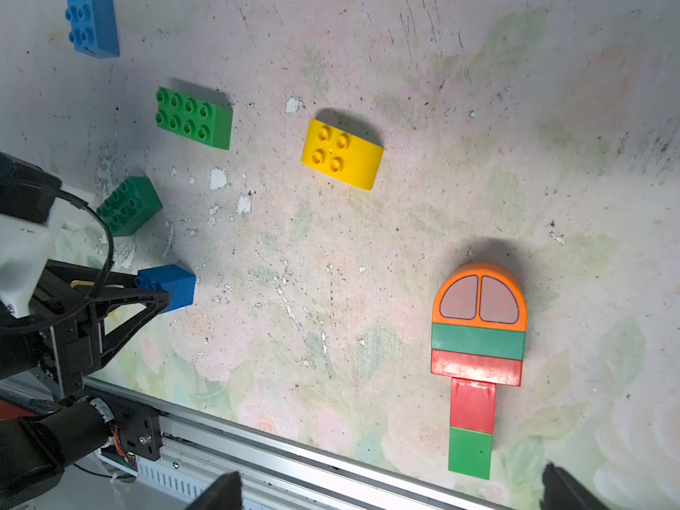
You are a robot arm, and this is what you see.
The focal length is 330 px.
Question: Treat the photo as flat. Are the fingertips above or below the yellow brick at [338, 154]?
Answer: In the photo, the fingertips are below the yellow brick at [338, 154].

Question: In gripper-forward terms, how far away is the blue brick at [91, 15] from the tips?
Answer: 30.6 cm.

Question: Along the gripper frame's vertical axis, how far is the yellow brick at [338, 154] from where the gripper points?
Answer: Move 6.5 cm up.

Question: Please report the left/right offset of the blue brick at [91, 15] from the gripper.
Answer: That's 26.6 cm to the left.

